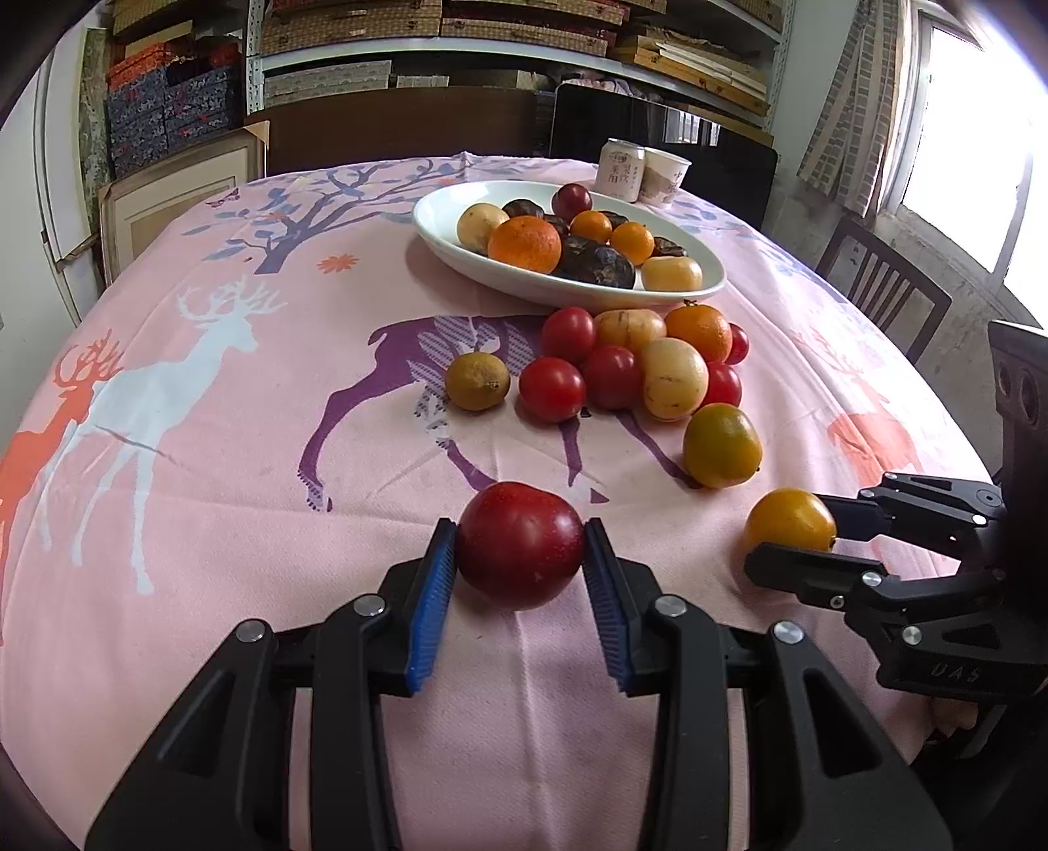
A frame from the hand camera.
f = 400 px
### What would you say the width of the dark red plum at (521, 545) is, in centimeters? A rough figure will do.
4 cm.

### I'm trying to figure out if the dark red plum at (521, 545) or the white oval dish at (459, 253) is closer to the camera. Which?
The dark red plum.

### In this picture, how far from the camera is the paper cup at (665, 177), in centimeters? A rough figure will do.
46 cm.

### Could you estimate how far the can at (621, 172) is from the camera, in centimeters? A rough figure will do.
46 cm.

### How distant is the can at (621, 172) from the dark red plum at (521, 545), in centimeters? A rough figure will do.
54 cm.

